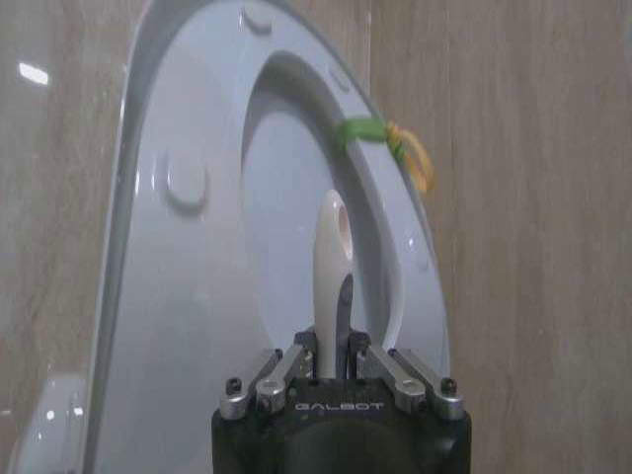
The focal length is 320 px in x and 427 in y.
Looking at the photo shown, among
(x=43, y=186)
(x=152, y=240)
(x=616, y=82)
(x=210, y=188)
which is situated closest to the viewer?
(x=152, y=240)

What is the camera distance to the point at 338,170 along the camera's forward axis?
0.46m

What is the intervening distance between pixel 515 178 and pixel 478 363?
1.007 feet

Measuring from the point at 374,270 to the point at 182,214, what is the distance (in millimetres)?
268

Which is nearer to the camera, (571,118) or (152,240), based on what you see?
(152,240)

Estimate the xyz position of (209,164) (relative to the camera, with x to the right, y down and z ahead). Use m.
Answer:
(-0.084, -0.044, 0.249)

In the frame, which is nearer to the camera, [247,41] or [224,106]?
[224,106]

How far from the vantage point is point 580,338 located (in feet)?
1.84

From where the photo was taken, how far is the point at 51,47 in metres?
0.47

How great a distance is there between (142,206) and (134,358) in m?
0.07

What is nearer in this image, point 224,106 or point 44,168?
point 224,106

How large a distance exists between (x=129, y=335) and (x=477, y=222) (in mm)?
721

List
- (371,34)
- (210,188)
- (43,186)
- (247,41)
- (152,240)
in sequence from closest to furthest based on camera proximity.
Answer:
(152,240)
(210,188)
(247,41)
(43,186)
(371,34)

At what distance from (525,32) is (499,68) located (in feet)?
0.23

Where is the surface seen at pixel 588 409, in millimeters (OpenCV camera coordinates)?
(461, 217, 541)

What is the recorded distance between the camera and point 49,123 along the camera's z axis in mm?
461

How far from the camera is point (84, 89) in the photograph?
0.50m

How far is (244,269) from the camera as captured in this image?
23.6cm

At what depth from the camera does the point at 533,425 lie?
595 mm

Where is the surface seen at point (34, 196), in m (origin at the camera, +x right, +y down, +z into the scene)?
(-0.389, -0.045, 0.439)

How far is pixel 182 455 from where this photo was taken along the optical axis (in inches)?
7.61

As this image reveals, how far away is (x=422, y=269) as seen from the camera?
392 mm

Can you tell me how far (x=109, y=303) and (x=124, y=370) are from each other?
0.097ft
